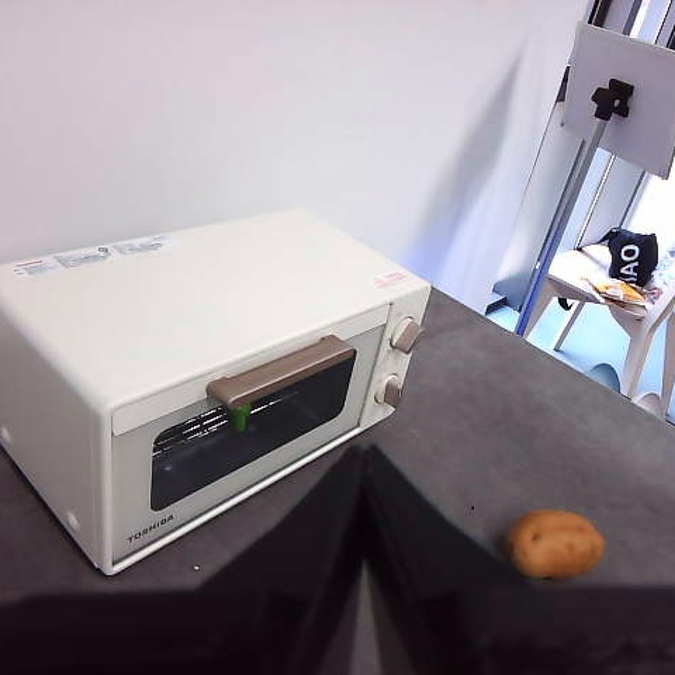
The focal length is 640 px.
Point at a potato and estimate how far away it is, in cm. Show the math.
Location: (556, 542)
Edge pixels: (508, 544), (605, 544)
Apparent size = 605 − 508 = 97 px
Actual size ≈ 9.3 cm
Depth = focal length × actual size ÷ apparent size = 640 × 9.3 ÷ 97 = 61.4 cm
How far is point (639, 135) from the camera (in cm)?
119.3
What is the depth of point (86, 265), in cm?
55.1
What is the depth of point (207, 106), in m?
0.812
